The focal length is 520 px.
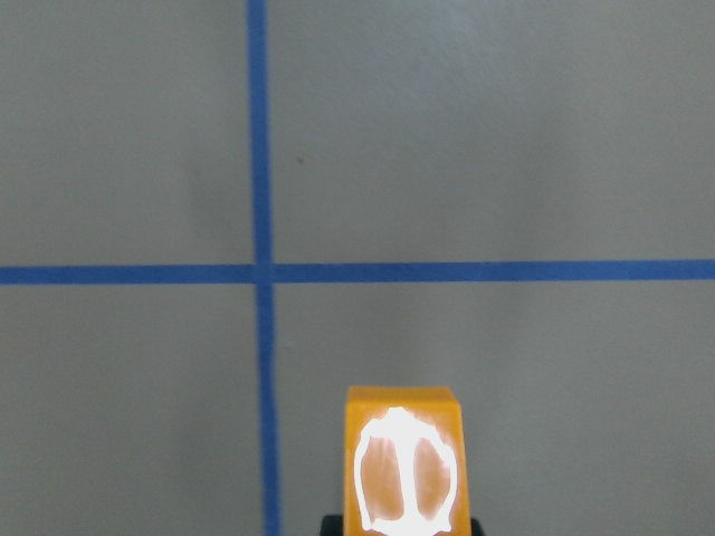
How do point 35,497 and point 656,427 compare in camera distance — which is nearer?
point 656,427

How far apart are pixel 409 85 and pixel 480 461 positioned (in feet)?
0.630

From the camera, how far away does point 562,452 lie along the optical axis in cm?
25.8

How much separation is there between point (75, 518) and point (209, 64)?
0.253m

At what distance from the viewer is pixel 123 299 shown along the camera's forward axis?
0.890ft

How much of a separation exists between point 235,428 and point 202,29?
20.5cm

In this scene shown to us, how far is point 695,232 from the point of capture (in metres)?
0.249

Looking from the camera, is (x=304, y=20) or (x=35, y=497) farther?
(x=35, y=497)

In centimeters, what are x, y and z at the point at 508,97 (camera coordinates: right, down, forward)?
(7.3, -8.2, 25.2)

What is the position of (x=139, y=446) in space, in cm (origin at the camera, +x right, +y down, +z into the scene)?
(-11.7, 9.6, 27.5)

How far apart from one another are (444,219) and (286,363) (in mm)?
109

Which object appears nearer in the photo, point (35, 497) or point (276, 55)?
point (276, 55)

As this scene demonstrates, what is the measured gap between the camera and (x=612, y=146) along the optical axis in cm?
24.9

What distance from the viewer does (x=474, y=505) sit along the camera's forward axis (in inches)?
10.36

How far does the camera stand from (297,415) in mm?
268

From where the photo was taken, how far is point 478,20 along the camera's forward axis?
0.822 ft

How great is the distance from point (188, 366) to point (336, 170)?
0.421 feet

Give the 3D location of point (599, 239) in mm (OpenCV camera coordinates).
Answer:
(117, -13, 252)

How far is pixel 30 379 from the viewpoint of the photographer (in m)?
0.277

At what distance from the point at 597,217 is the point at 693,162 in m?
0.052

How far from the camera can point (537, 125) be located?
0.251 metres
